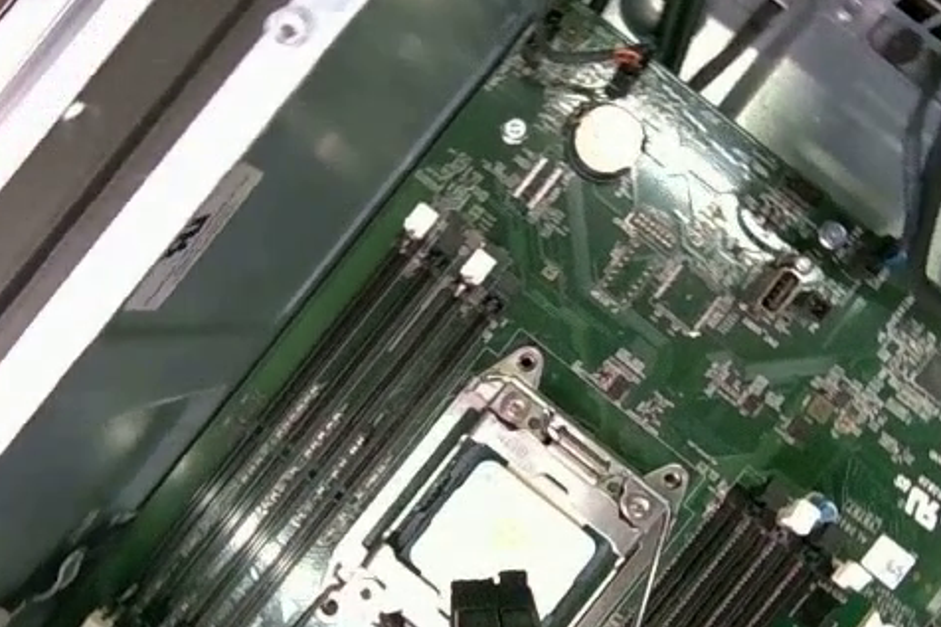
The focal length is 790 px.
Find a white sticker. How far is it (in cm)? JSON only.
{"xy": [172, 275], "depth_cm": 13.0}
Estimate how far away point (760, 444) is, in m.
0.234
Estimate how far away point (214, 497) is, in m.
0.233
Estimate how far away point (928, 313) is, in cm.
23.5
